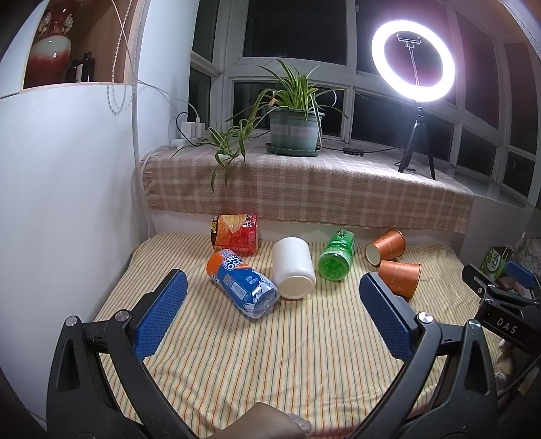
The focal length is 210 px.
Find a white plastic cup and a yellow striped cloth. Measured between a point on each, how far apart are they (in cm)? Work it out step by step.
White plastic cup: pixel (293, 272), depth ≈ 30.8 cm
Yellow striped cloth: pixel (271, 365), depth ≈ 22.0 cm
Offset across the image ≈ 11.4 cm
Depth offset = 30.8 - 22.0 = 8.8 cm
Straight-line distance = sqrt(offset across the image^2 + depth offset^2) = sqrt(11.4^2 + 8.8^2) = 14.4 cm
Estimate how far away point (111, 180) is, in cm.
33.8
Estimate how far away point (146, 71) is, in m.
0.355
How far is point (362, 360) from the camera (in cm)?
22.4
